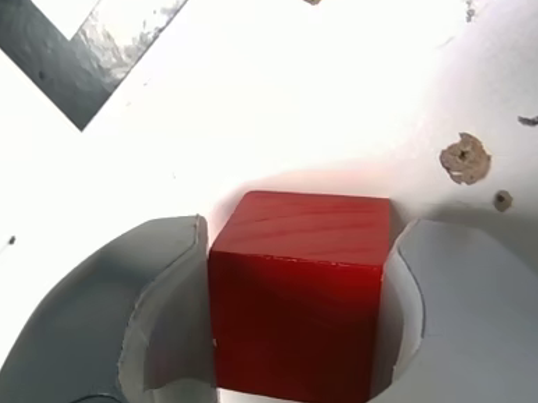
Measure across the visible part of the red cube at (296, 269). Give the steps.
Physical size ≈ 5.5 cm
Edges: (280, 397), (306, 194)
Size in the image = √((306 - 280)² + (397 - 194)²) = 205 px
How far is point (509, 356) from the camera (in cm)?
7.1
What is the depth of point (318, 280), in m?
0.116
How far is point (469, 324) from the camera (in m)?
0.078
